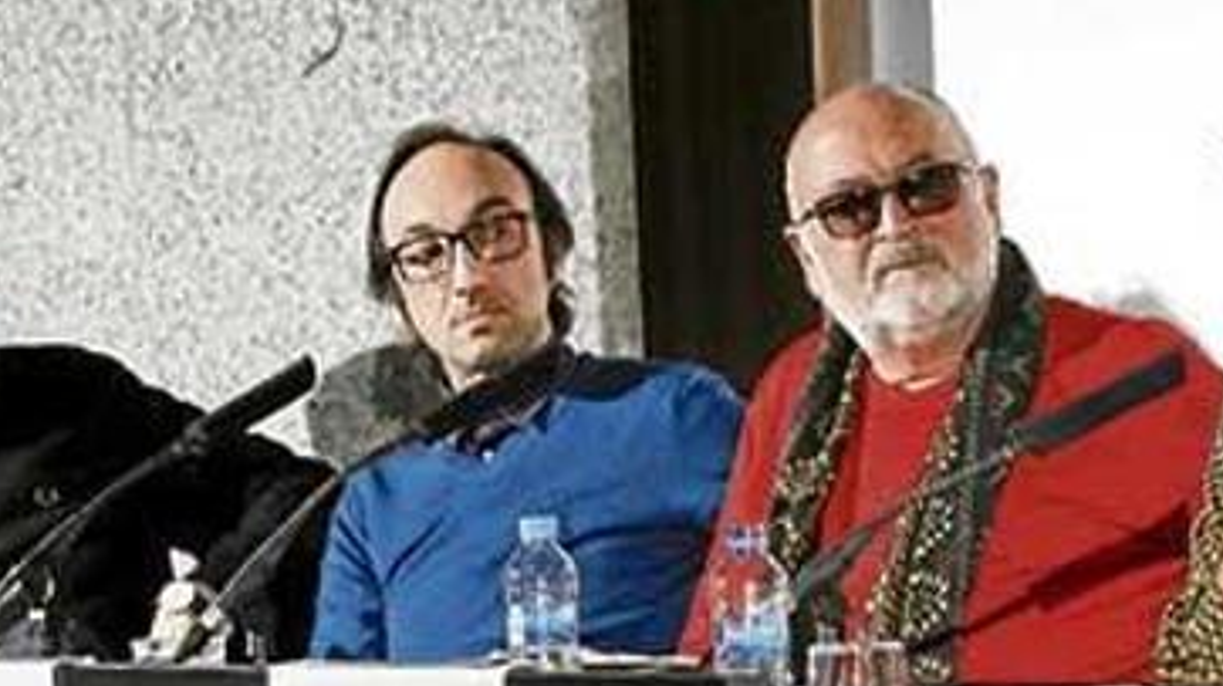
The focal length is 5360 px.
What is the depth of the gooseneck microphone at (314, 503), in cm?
494.5
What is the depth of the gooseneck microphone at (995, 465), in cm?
426.6
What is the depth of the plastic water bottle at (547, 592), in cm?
463.3
